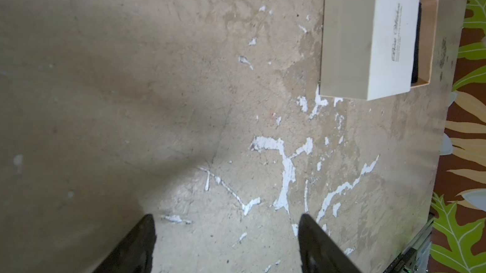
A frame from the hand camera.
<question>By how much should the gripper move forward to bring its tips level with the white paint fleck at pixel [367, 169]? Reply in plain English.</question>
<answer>Ignoring sideways offset, the white paint fleck at pixel [367, 169] is ahead of the fingertips along the gripper's pointing direction by 0.133 m.</answer>
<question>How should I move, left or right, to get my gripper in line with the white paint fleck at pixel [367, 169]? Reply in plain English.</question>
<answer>With the gripper as reference, the white paint fleck at pixel [367, 169] sits to the right.</answer>
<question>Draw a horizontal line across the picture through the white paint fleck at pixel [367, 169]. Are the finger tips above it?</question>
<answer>No.</answer>
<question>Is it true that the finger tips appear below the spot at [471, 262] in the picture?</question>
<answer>No.</answer>
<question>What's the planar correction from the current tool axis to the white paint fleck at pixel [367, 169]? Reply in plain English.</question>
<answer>To center the white paint fleck at pixel [367, 169] on the tool axis, the gripper moves 0.167 m to the right and 0.086 m down.</answer>
